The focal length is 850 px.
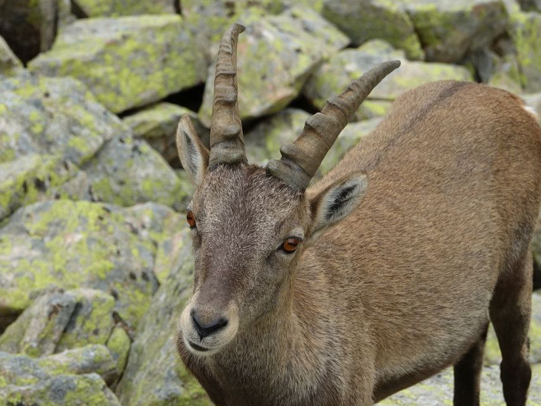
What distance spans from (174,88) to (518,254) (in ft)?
41.1

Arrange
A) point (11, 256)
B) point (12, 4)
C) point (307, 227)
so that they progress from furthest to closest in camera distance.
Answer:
1. point (12, 4)
2. point (11, 256)
3. point (307, 227)

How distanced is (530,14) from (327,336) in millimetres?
21093

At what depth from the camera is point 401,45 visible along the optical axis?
22.8 m

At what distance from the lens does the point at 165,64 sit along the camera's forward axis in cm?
1946

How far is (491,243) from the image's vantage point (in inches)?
311

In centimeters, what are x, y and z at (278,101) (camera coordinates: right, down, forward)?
(18, -223, 1852)

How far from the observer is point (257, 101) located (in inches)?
724

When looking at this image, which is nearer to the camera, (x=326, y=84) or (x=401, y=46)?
(x=326, y=84)

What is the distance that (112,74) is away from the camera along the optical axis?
61.3 feet

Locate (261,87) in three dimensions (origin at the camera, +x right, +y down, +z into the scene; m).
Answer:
(-0.20, -2.53, 18.47)

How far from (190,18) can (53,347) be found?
498 inches

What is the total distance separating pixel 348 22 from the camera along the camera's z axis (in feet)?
74.3

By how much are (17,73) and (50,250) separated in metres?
6.70

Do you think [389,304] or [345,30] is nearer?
[389,304]

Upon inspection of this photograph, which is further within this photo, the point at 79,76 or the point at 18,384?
the point at 79,76

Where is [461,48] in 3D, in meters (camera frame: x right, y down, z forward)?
(5.18, -4.19, 23.26)

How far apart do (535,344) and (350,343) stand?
672 centimetres

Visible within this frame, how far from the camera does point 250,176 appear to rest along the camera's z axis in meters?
6.13

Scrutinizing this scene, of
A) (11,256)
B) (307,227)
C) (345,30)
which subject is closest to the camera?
(307,227)

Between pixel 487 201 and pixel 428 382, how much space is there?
9.86ft

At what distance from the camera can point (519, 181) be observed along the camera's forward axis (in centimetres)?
818

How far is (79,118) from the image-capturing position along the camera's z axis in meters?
15.7
